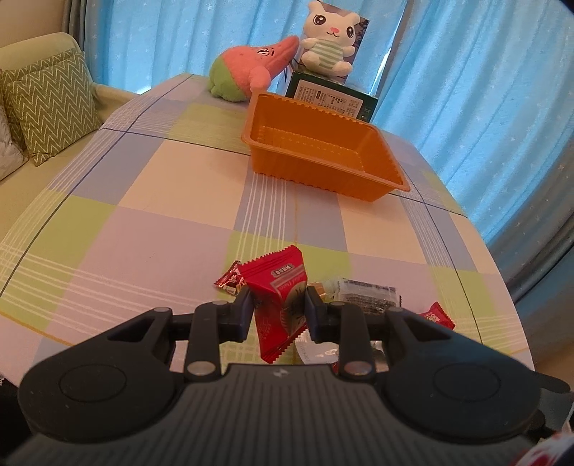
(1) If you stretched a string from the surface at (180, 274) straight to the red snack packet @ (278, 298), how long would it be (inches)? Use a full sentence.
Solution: The surface at (180, 274) and the red snack packet @ (278, 298) sit about 5.9 in from each other.
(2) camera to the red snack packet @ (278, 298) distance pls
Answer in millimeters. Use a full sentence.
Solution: In this image, the depth of the red snack packet @ (278, 298) is roughly 129 mm.
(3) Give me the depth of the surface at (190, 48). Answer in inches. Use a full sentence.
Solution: Looking through the camera, the surface at (190, 48) is about 32.2 in away.
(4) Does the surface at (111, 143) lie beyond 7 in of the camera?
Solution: Yes.
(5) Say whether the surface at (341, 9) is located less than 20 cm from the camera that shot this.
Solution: No.
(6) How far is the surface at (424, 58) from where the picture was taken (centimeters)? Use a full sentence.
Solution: Relative to the camera, the surface at (424, 58) sits at a depth of 67.9 cm.
